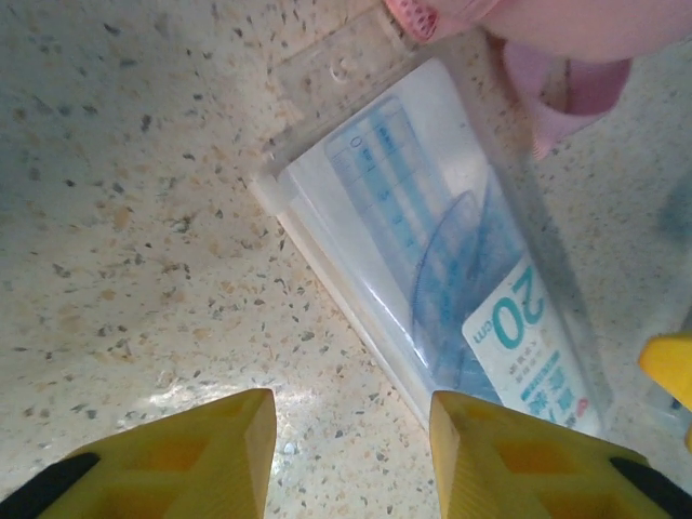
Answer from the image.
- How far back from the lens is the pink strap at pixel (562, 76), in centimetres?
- 18.6 centimetres
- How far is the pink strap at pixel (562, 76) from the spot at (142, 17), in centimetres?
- 17.0 centimetres
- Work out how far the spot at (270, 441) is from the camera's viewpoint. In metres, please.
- 0.090 metres
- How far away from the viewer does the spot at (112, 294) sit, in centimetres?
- 10.7 centimetres
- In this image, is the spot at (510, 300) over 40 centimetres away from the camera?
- No
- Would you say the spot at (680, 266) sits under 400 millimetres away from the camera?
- Yes
